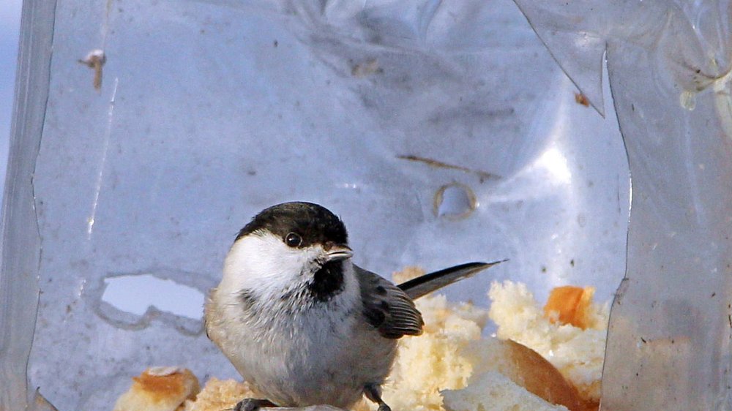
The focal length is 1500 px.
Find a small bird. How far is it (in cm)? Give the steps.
Location: (312, 315)
Edge pixels: (223, 265), (391, 357)
Span in pixels = √((391 − 223)² + (357 − 265)²) = 192 px
Physical span ≈ 5.0 cm
Distance from the camera = focal length × physical span / span in pixels = 1500 × 5.0 / 192 = 39.1 cm
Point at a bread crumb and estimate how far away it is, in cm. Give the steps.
Location: (216, 397)
Edge pixels: (177, 410), (249, 386)
Span in pixels = √((249 − 177)² + (410 − 386)²) = 76 px
Physical span ≈ 2.0 cm
Distance from the camera = focal length × physical span / span in pixels = 1500 × 2.0 / 76 = 39.5 cm
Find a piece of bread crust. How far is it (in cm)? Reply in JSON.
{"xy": [530, 374], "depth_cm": 38.3}
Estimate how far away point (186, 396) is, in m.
0.396
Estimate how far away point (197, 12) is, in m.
0.482
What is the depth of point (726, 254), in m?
0.362
